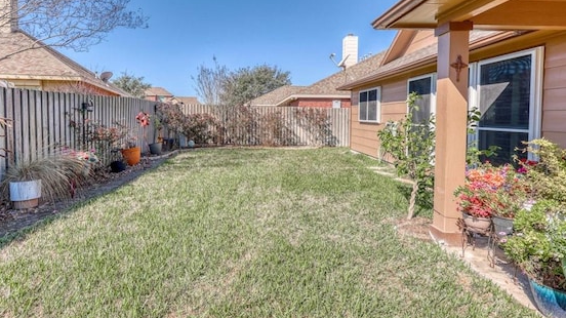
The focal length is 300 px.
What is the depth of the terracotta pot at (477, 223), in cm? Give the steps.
Opposite edges: (463, 221), (491, 226)
Real span ≈ 25.6 cm
Span in pixels = √((491 − 463)² + (226 − 221)²) = 28 px
Depth = focal length × real span / span in pixels = 300 × 25.6 / 28 = 274.3 cm
